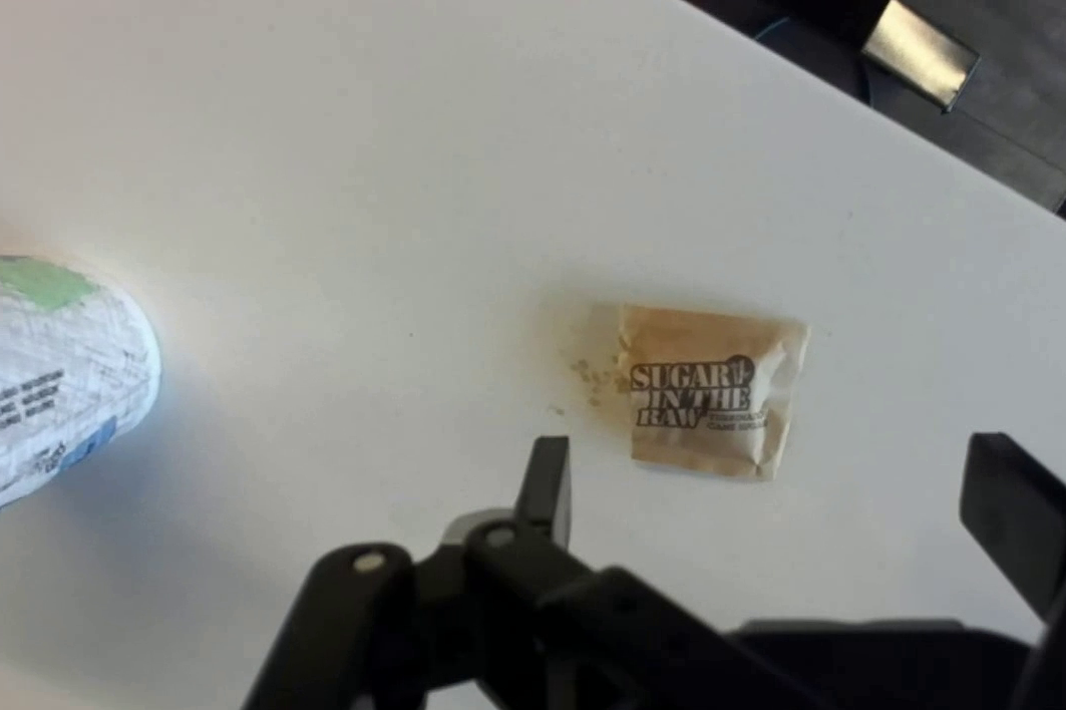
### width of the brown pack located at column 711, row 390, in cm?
5.3 cm

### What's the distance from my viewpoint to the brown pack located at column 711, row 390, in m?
0.209 m

